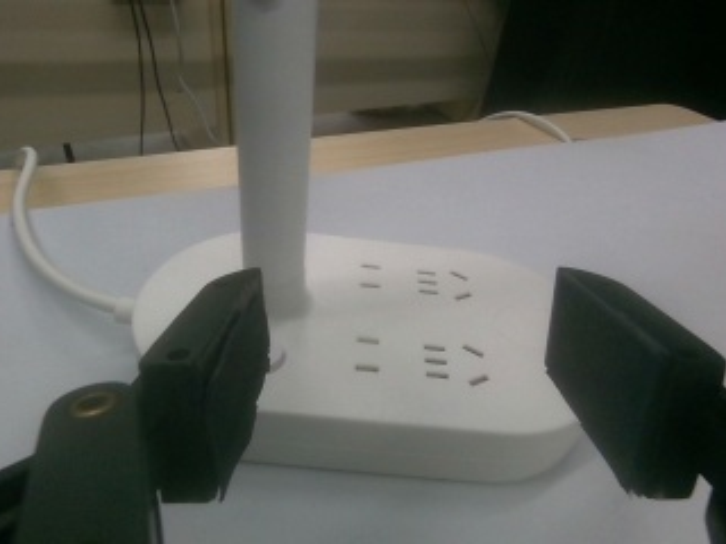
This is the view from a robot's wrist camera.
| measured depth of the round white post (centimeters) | 14.2 |
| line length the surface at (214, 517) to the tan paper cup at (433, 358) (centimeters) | Tan paper cup not found. |
